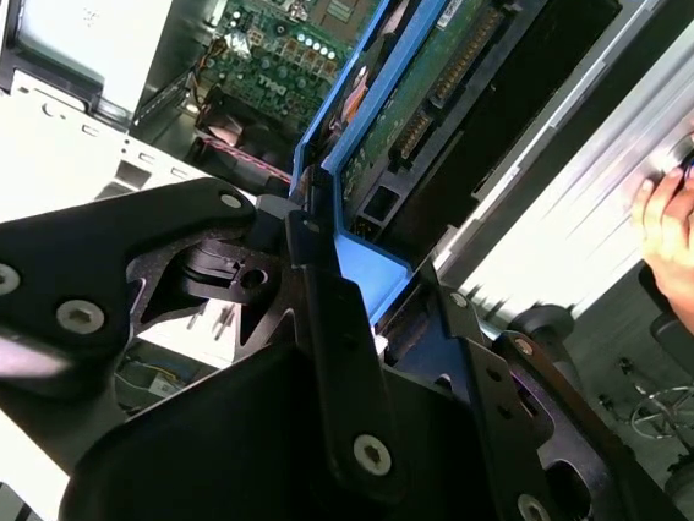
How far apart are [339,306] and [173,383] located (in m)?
1.828

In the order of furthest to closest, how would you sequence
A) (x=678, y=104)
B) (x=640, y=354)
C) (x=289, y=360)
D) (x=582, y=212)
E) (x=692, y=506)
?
(x=640, y=354), (x=692, y=506), (x=582, y=212), (x=678, y=104), (x=289, y=360)

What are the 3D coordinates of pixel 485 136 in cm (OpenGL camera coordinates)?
(3.5, 3.1, -12.2)

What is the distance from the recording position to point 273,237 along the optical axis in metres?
0.119

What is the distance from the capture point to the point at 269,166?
0.329 metres

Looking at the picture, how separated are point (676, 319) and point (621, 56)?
0.602m

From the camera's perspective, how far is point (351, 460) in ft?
0.211

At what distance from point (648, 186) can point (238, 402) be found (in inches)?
21.61

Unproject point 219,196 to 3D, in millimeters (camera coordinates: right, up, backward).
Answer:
(-29, 15, -109)

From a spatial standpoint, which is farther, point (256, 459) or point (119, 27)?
point (119, 27)

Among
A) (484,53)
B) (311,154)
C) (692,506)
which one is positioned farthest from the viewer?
(692,506)

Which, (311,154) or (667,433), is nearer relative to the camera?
(311,154)

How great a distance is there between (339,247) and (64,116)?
0.252 meters

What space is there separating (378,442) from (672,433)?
2075mm

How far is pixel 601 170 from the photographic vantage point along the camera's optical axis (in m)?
0.504

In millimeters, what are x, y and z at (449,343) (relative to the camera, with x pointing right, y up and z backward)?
(23, -19, -111)

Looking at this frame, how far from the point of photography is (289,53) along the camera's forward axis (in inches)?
16.43

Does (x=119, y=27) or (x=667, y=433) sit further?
(x=667, y=433)

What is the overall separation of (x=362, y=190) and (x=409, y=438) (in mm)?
76

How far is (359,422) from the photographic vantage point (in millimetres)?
70

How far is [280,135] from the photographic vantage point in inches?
15.44

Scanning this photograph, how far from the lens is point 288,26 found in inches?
15.95

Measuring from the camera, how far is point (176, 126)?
1.247 ft
